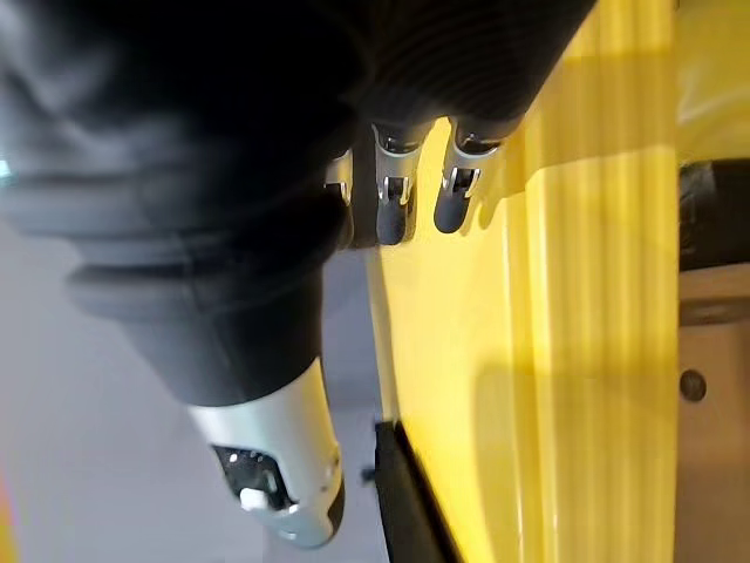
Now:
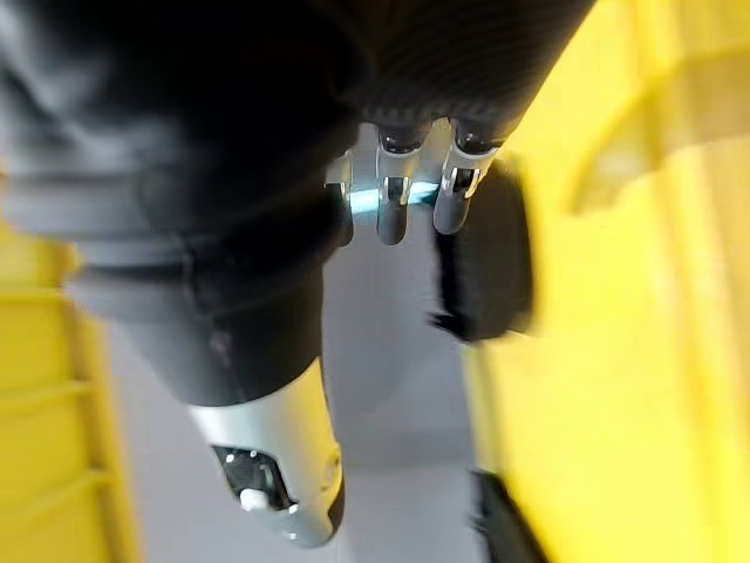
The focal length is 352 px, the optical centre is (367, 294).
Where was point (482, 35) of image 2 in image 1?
on the gripper
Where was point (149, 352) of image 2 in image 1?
on the gripper
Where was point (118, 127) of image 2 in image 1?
on the gripper
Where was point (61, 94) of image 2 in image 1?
on the gripper
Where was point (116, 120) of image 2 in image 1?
on the gripper
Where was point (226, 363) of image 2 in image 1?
on the gripper
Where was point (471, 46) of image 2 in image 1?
on the gripper
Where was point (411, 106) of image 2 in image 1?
on the gripper
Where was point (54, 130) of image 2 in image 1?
on the gripper
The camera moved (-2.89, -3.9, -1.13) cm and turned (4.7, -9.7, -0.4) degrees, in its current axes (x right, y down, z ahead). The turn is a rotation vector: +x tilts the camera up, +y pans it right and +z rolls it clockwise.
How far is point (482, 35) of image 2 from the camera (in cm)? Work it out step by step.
Match in image 1: it moves with the camera, so can't triangulate
Estimated depth ≈ 6.2 cm
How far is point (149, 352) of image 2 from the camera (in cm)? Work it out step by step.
Match in image 1: it moves with the camera, so can't triangulate
Estimated depth ≈ 6.8 cm
